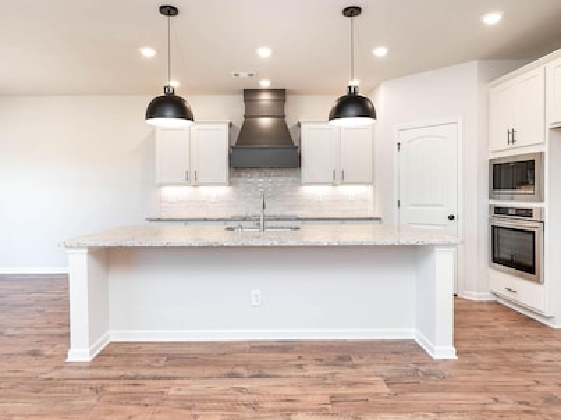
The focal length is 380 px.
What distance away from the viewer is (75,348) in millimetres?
2598

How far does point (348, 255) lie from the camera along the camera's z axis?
2.96 metres

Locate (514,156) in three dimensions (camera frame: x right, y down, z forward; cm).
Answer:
(219, -50, 365)

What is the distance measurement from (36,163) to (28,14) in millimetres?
3042

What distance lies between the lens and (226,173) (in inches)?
203

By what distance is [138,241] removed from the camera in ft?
8.27

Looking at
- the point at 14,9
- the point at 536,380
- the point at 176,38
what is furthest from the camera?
the point at 176,38

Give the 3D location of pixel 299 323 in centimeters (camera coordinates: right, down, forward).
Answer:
(15, 90, 300)

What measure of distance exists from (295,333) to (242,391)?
868 mm

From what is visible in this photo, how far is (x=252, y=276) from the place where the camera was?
297cm

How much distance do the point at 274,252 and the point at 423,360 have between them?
4.22 feet

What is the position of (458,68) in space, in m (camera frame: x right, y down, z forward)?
(1.93, -1.53, 4.22)

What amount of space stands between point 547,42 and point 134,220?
526 centimetres

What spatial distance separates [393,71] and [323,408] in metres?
3.74

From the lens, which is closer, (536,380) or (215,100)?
(536,380)

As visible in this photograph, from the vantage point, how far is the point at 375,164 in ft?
17.0

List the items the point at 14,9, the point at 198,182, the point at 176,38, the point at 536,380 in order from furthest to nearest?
the point at 198,182, the point at 176,38, the point at 14,9, the point at 536,380

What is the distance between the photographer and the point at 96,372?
7.96 ft

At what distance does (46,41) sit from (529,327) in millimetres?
4978

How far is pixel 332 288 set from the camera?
2.98m

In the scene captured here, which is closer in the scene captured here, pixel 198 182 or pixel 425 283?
pixel 425 283

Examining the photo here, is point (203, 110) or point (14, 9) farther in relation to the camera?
point (203, 110)

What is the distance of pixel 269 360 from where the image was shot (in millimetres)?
2600
